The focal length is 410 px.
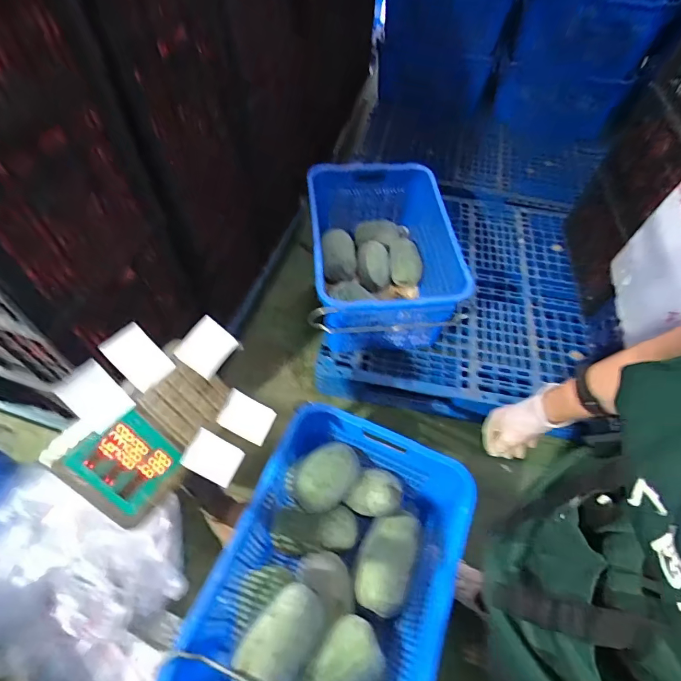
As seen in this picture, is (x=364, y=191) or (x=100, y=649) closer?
(x=100, y=649)

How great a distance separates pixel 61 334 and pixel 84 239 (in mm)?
166

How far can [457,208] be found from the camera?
70.59 inches

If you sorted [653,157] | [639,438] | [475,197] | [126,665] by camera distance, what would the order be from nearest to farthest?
1. [639,438]
2. [126,665]
3. [653,157]
4. [475,197]

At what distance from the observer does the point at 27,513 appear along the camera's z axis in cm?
95.5

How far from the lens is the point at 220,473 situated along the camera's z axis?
0.64 m

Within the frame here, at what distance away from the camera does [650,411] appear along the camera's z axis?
238 mm

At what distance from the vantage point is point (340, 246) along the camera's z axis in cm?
145.7

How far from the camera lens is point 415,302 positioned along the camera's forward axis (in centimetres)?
107.0

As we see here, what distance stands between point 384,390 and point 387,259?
1.509 feet

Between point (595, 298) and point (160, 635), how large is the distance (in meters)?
1.68

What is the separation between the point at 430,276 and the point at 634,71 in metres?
1.53

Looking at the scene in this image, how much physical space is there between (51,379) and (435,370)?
1.02 m

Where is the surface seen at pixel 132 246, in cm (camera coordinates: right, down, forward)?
(-41.0, -18.5, 80.6)

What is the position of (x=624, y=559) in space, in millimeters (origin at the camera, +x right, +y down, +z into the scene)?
(259, 199, 372)

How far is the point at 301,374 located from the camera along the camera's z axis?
56.68 inches

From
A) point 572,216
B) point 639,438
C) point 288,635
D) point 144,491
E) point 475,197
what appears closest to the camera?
point 639,438

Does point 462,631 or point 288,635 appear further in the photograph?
point 462,631

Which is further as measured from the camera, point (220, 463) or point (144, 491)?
point (220, 463)

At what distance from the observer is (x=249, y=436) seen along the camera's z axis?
0.68 meters

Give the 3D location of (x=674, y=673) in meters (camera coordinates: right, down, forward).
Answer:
(0.269, 0.268, 0.328)

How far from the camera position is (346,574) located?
88.7 cm

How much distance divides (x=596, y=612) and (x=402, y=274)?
3.816 ft
